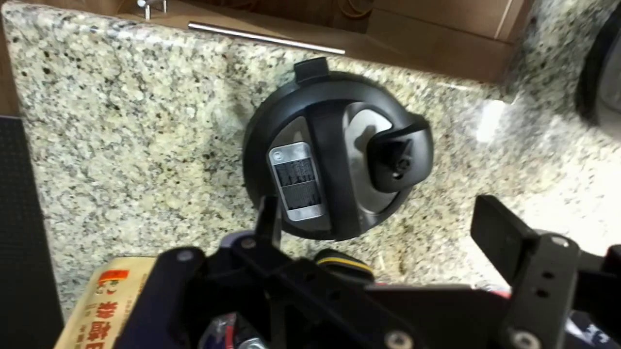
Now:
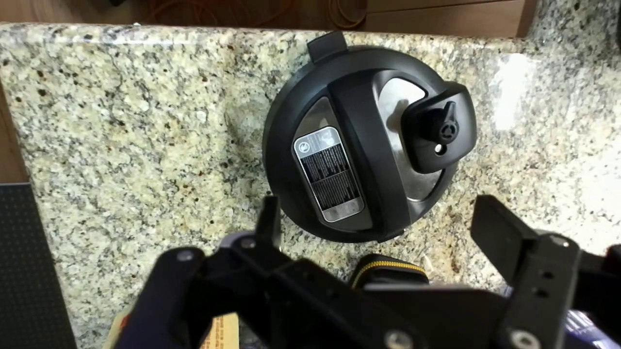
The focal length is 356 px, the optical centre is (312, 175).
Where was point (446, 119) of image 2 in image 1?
[403, 153]
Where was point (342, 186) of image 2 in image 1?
[308, 193]
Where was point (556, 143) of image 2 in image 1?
[506, 179]
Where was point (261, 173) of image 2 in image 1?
[239, 168]
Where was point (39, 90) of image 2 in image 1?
[43, 68]
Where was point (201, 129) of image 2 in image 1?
[188, 123]
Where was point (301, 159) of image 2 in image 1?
[274, 165]
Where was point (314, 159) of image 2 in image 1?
[285, 167]
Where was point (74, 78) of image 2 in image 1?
[78, 63]
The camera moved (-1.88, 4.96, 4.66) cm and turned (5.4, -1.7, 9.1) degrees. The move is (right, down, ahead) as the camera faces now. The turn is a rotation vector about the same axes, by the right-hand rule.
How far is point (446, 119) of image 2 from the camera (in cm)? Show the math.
In image 1: (403, 153)
Lens distortion: small
With the camera's turn undone = (403, 153) rotated by (-5.4, 1.7, -9.1) degrees = (412, 171)
Parallax in y = 171 − 119 = 52 px
Pixels from centre = 171 − 175 = -4 px
Depth = (focal length × move down − pixels from centre × move ahead) / parallax = (356 × 4.96 − (-4) × 4.66) / 52 = (1765.76 − (-18.64)) / 52 = 1784.4 / 52 = 34.3 cm
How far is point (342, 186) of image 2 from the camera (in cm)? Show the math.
In image 1: (308, 193)
Lens distortion: small
With the camera's turn undone = (308, 193) rotated by (-5.4, 1.7, -9.1) degrees = (324, 226)
Parallax in y = 226 − 186 = 40 px
Pixels from centre = 226 − 175 = 51 px
Depth = (focal length × move down − pixels from centre × move ahead) / parallax = (356 × 4.96 − 51 × 4.66) / 40 = (1765.76 − 237.66) / 40 = 1528.1 / 40 = 38.2 cm
